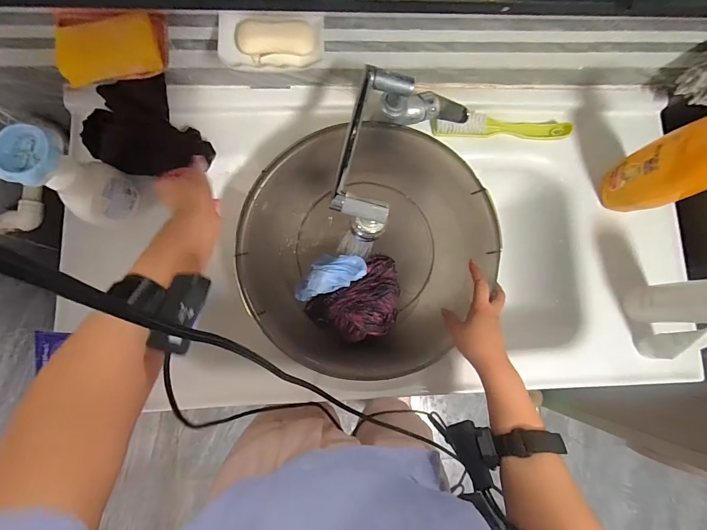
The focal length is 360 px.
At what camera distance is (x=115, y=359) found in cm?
29.4

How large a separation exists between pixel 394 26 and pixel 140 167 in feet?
1.375

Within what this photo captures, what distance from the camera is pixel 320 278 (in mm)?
590

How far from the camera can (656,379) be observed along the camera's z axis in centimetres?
59.8

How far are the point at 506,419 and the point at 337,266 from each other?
1.040 feet

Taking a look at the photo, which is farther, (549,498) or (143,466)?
(143,466)

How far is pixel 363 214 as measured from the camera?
17.29 inches

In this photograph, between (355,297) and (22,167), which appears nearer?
(22,167)

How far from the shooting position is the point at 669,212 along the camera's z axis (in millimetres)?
616

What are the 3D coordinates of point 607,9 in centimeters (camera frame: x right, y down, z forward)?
(24.6, -24.8, 35.1)

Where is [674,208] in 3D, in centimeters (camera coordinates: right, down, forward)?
(53.9, -9.5, 60.8)

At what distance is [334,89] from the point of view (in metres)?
0.600

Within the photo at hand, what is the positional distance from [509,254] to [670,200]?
0.259m

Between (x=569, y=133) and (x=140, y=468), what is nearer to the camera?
(x=569, y=133)

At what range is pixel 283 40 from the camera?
457 mm

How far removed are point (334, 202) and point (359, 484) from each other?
297 millimetres

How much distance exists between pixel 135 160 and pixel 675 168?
768 mm

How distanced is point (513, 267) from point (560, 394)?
0.509 meters

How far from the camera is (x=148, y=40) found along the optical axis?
17.11 inches

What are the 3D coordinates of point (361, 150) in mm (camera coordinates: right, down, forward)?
(13, -183, 581)

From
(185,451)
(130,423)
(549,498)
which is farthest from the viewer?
(185,451)

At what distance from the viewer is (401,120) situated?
21.73 inches

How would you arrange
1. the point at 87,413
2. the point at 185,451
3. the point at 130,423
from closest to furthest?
the point at 87,413, the point at 130,423, the point at 185,451
